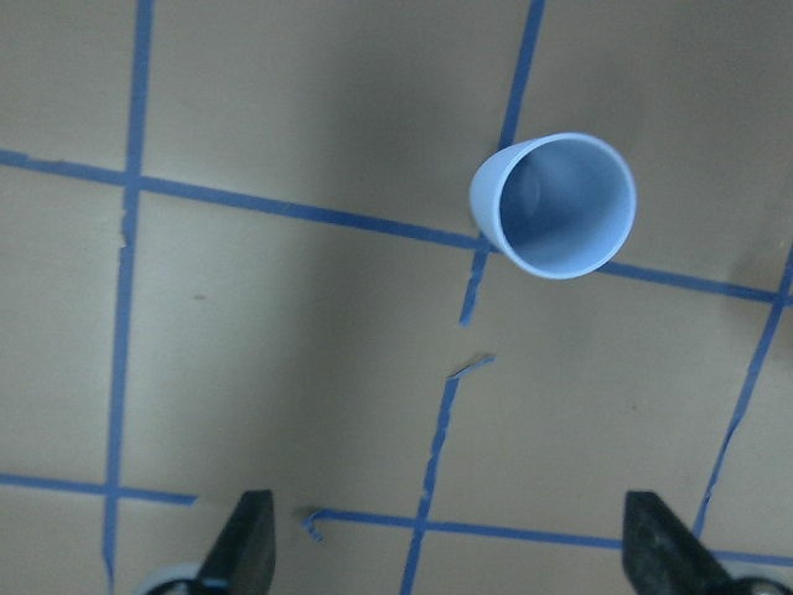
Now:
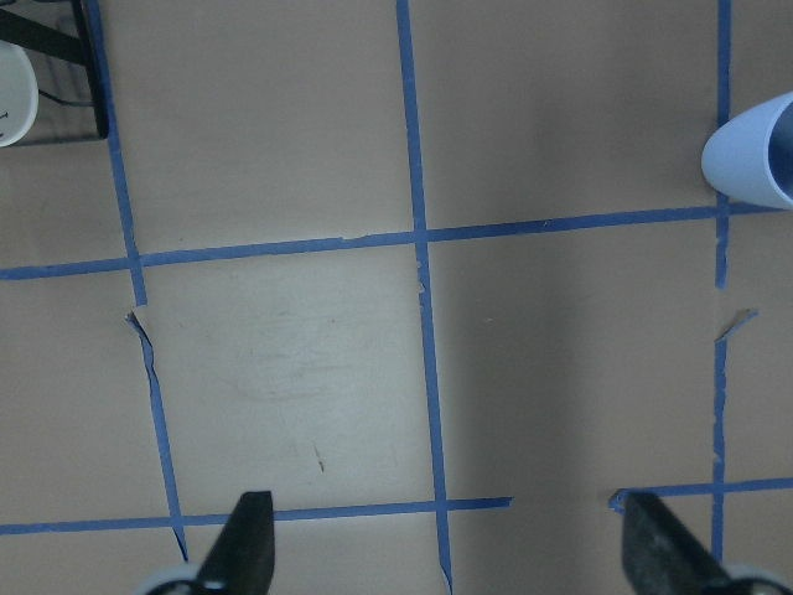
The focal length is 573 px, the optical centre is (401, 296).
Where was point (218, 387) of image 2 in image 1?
out of view
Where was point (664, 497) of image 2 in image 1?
[362, 524]
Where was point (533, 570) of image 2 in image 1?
hidden
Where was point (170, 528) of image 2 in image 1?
out of view
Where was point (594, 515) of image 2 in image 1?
[287, 531]
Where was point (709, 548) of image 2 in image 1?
[399, 582]
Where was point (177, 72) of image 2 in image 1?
out of view
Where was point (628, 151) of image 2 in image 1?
[399, 155]
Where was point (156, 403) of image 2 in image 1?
out of view
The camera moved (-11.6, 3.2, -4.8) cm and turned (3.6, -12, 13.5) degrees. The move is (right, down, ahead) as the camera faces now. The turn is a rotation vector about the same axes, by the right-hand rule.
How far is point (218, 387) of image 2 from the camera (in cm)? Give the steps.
In image 1: out of view, so can't triangulate
Estimated depth ≈ 50.1 cm
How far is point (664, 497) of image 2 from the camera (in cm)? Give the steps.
In image 1: (362, 524)
Lens distortion: small
With the camera's turn undone = (362, 524) rotated by (-3.6, 12, -13.5) degrees = (544, 560)
Disparity in x = 544 − 664 = -120 px
Pixels from centre = 544 − 401 = 143 px
Depth = (focal length × move right − pixels from centre × move ahead) ÷ disparity = (573 × (-11.6) − 143 × (-4.8)) ÷ (-120) = (-6646.8 − (-686.4)) ÷ (-120) = -5960.4 ÷ (-120) = 49.7 cm
